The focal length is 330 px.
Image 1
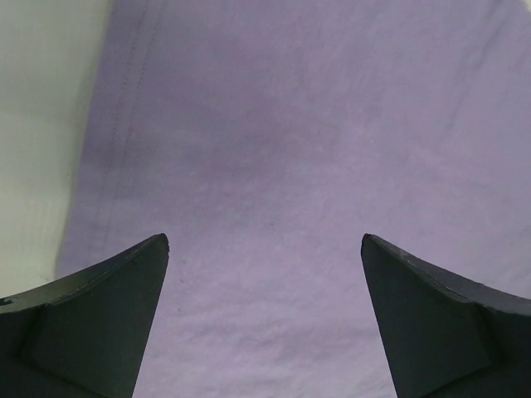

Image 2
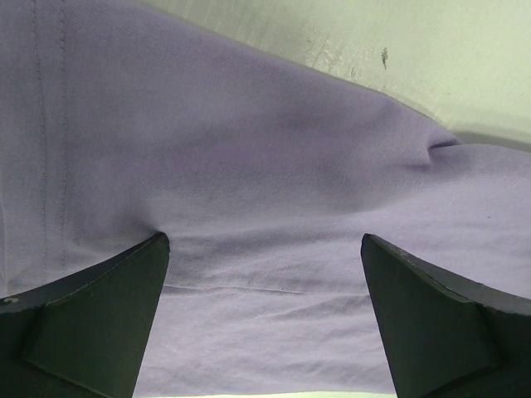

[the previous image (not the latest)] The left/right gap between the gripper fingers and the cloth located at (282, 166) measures 1.1 centimetres right.
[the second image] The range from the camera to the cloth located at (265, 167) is 13.5 centimetres.
